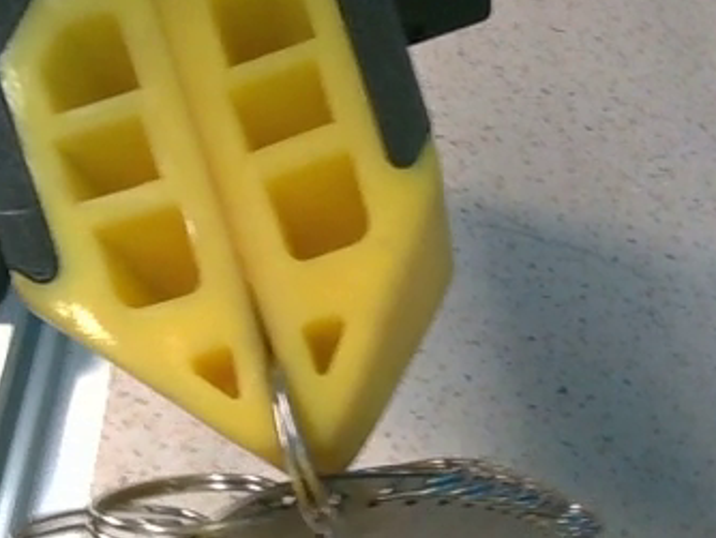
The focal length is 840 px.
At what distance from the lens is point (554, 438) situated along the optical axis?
1.115 feet

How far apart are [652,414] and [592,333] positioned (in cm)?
4.4

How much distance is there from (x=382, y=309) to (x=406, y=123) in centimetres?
2.1

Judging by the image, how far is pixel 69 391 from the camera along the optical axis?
354mm

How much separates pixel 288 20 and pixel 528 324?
29.1cm

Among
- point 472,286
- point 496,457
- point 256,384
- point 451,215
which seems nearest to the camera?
point 256,384

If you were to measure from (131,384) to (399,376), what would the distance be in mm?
265

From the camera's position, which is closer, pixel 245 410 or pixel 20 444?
pixel 245 410

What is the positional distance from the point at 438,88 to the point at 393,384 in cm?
38.8

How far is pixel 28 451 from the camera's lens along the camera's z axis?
1.100 feet

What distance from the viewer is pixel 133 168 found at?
0.102 m

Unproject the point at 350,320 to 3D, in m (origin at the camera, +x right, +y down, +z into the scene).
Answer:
(-0.001, 0.006, 0.095)

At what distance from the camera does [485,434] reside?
0.340 metres

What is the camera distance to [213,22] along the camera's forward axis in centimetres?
9.7

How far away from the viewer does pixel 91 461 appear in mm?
330

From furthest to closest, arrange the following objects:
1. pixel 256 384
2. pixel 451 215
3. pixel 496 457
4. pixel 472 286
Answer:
pixel 451 215
pixel 472 286
pixel 496 457
pixel 256 384

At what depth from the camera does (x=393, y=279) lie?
95 millimetres

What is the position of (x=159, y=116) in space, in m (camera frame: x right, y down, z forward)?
(-0.023, -0.017, 0.096)

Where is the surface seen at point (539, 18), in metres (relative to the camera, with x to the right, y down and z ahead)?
(0.111, -0.154, 0.516)

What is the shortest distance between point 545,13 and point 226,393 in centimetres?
47.2

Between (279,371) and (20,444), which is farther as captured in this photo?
(20,444)

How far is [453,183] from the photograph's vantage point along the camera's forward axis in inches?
16.81

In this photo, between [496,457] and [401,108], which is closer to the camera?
[401,108]
